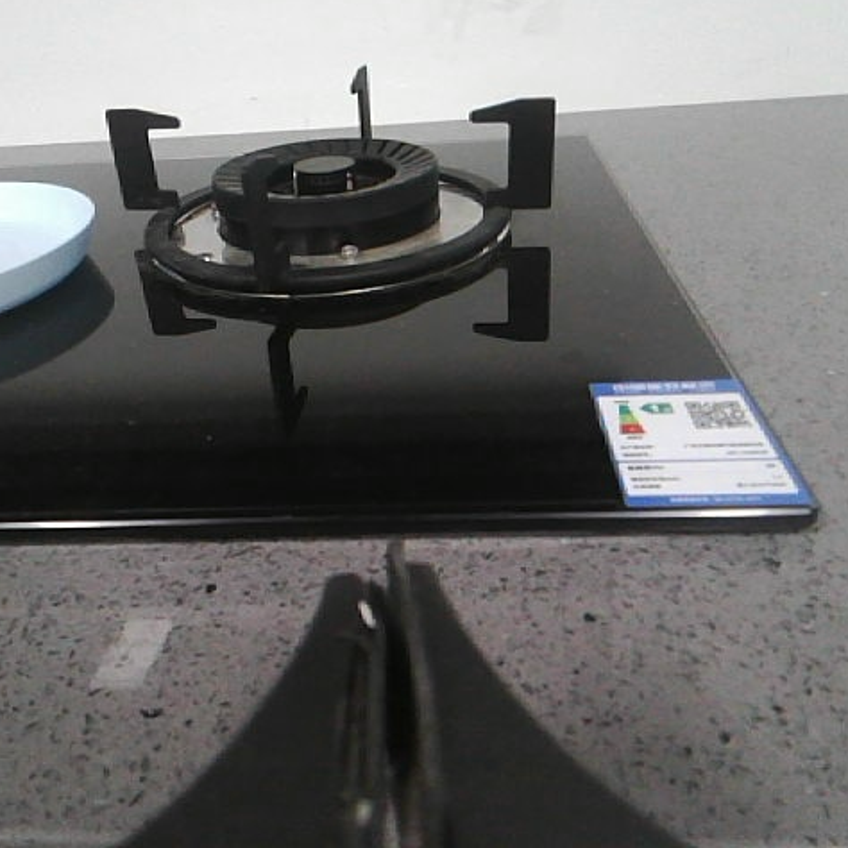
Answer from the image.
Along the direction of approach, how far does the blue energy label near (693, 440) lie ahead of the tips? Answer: 13.7 centimetres
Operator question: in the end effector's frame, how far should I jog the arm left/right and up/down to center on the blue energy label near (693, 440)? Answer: 9.0 centimetres right, 3.0 centimetres down
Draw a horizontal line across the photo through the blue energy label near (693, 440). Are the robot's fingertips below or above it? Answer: below
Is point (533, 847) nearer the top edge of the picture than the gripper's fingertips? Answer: no
